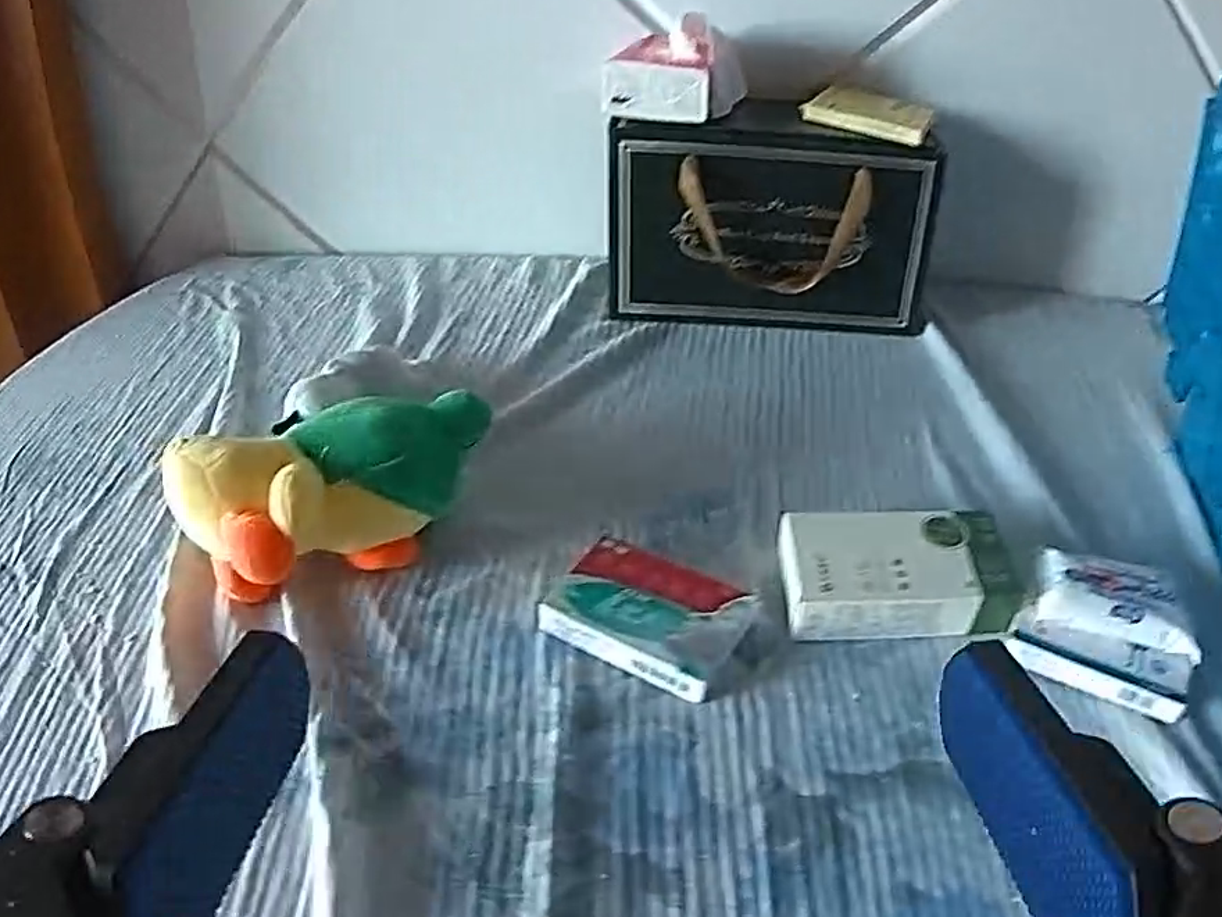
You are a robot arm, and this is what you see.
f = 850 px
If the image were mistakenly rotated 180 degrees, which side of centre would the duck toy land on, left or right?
Right
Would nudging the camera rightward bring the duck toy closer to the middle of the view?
No
